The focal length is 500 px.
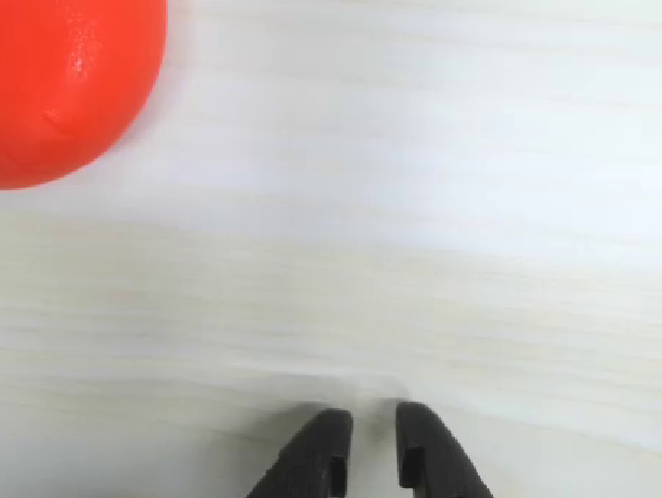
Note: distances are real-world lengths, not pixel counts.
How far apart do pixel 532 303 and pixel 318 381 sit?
0.182 ft

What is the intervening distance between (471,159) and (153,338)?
0.090 metres

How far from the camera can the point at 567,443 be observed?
0.126 m

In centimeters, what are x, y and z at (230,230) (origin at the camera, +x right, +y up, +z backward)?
(-2.5, 0.5, -12.4)

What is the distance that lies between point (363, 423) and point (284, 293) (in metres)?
0.038

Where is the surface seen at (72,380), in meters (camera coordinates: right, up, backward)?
(-0.066, -0.033, -0.124)

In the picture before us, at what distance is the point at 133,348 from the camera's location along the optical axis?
12.4 centimetres

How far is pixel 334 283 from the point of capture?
0.408 ft

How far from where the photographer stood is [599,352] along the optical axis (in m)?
0.125

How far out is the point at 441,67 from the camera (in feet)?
0.408

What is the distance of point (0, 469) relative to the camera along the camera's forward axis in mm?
124

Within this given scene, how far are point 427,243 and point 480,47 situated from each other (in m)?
0.049

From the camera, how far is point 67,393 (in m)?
0.124

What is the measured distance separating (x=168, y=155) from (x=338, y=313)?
0.190ft

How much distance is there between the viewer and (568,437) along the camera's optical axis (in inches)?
4.97

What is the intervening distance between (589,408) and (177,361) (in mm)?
102

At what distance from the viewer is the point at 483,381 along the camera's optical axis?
0.125m

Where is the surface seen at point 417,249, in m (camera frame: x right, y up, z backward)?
(0.021, 0.000, -0.124)
